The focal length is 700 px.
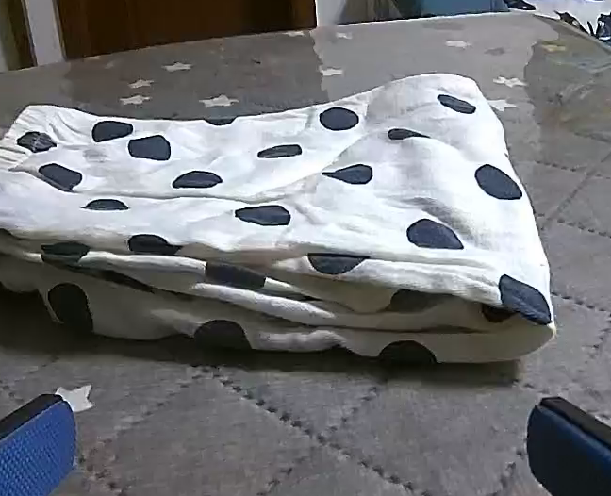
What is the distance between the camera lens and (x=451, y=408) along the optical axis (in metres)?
0.211

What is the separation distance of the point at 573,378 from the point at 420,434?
0.186 ft

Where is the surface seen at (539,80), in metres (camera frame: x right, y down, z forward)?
(0.174, -0.124, 0.491)

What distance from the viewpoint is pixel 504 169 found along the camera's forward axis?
0.973ft

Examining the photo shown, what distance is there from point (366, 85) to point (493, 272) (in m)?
0.313

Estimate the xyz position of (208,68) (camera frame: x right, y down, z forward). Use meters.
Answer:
(-0.083, -0.154, 0.587)

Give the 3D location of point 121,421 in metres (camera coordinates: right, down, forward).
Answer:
(-0.059, 0.056, 0.217)

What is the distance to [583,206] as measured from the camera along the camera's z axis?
0.318m

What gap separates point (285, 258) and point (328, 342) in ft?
0.103

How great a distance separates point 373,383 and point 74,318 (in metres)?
0.116

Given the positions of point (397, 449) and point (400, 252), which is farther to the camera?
point (400, 252)

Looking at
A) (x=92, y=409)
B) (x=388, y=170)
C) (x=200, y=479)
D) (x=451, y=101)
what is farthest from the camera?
(x=451, y=101)

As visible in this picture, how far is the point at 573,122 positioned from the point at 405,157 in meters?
0.175

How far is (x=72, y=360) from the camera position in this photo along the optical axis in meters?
0.246

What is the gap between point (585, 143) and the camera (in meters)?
0.382

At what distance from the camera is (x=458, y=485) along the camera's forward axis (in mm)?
183

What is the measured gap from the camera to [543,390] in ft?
0.697

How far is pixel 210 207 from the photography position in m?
0.268

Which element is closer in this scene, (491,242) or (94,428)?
(94,428)

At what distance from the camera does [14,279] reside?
0.868 feet

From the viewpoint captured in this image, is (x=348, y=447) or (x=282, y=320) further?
(x=282, y=320)

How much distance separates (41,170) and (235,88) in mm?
253

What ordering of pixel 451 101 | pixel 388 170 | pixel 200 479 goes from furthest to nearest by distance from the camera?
pixel 451 101
pixel 388 170
pixel 200 479
